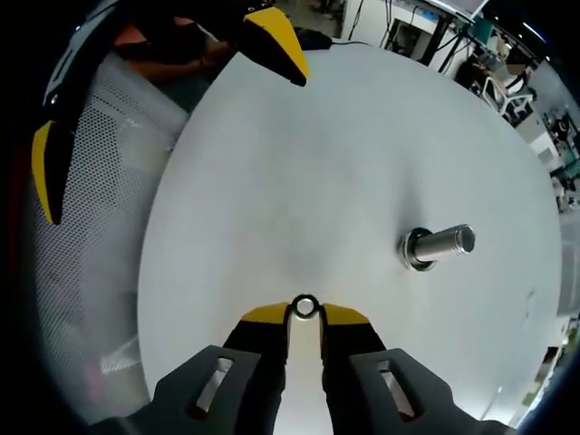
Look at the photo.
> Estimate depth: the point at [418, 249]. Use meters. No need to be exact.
0.12 m, roughly.
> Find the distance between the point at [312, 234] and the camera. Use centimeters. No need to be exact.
That's 15 cm.
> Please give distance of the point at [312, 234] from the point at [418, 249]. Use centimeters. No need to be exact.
They're about 8 cm apart.
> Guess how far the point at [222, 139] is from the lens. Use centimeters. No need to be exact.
Looks like 17 cm.
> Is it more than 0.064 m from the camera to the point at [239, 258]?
yes
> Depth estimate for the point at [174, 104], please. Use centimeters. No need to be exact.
I'd say 16 cm.
